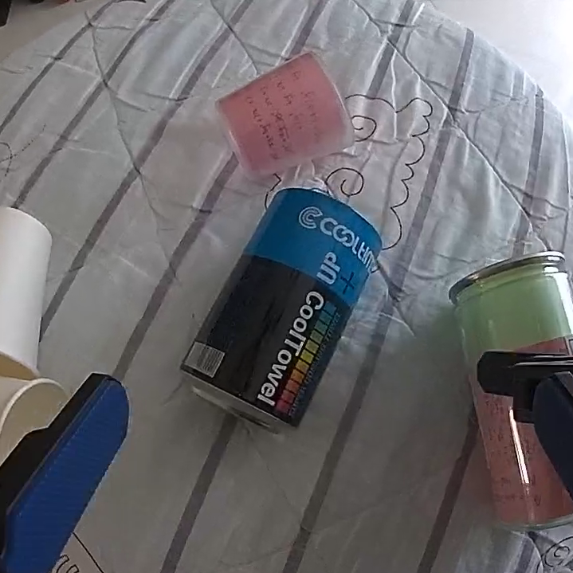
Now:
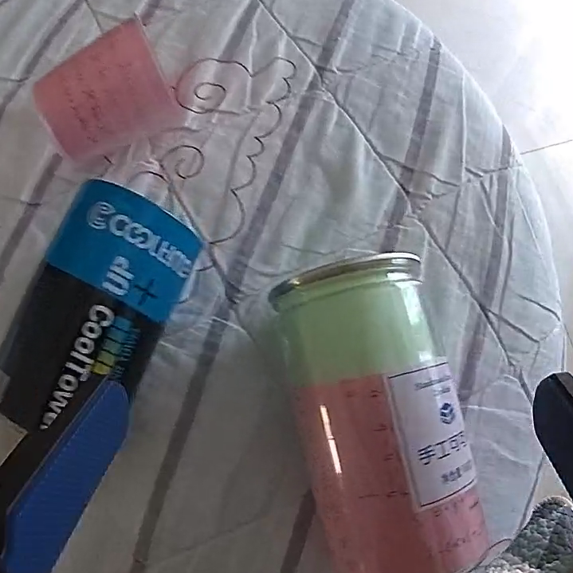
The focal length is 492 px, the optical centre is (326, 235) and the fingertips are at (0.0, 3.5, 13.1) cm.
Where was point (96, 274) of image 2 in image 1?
[311, 265]
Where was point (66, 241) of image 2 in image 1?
[271, 238]
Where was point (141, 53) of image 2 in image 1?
[323, 84]
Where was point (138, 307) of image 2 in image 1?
[342, 295]
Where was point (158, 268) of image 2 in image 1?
[357, 264]
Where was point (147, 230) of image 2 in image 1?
[350, 232]
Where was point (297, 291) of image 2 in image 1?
[477, 283]
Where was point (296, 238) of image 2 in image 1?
[445, 249]
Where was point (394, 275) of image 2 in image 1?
[549, 269]
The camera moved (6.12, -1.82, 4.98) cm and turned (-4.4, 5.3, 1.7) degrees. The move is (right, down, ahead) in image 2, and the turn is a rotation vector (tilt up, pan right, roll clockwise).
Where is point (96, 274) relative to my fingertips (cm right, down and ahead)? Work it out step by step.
Same point in image 1: (311, 265)
Lens distortion: too large to triangulate
Estimated depth ≈ 17.6 cm
Right of the camera ≈ -8.9 cm
Down from the camera ≈ 1.5 cm
From the fingertips = (right, down, depth) - fingertips = (-8.9, 1.5, 17.6) - (0.0, 3.5, 13.1) = (-8.9, -2.0, 4.5) cm
Between the fingers? no
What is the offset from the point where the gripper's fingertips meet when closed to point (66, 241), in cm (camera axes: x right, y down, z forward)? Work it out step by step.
Same point in image 1: (271, 238)
Lens distortion: too large to triangulate
Estimated depth ≈ 18.2 cm
Right of the camera ≈ -10.7 cm
Down from the camera ≈ 0.2 cm
From the fingertips = (right, down, depth) - fingertips = (-10.7, 0.2, 18.2) - (0.0, 3.5, 13.1) = (-10.7, -3.3, 5.1) cm
Between the fingers? no
